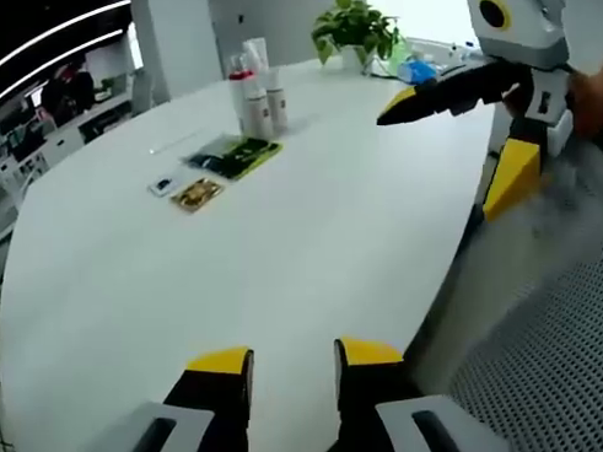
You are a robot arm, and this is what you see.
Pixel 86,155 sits 62 centimeters from the camera.
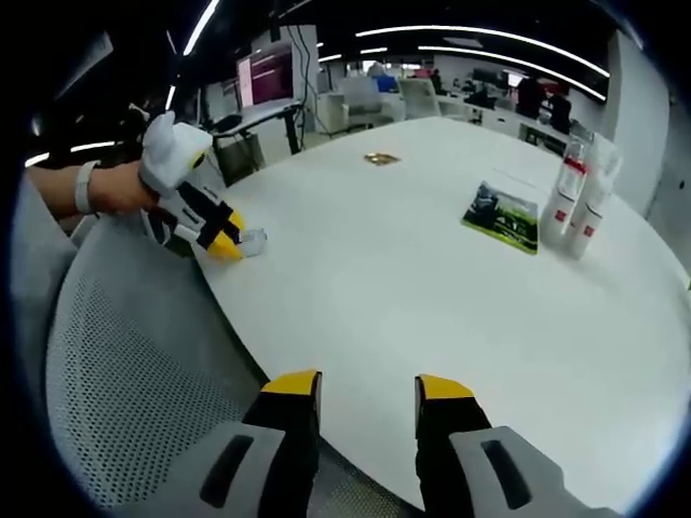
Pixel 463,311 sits 20 centimeters from the camera.
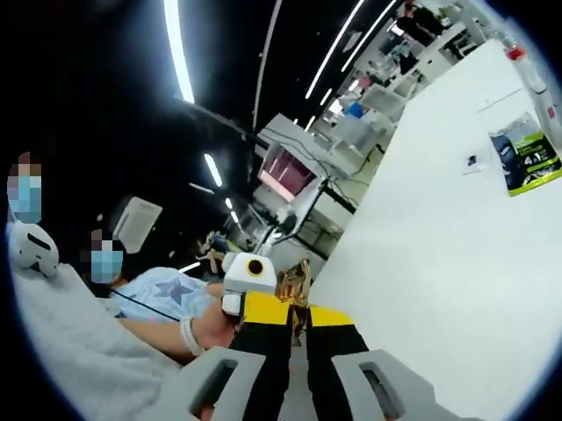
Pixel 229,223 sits 448 centimeters from the camera.
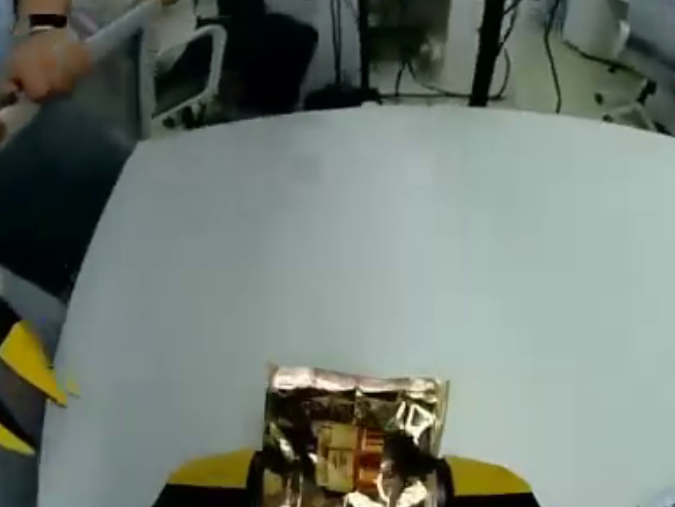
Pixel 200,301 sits 22 centimeters from the camera.
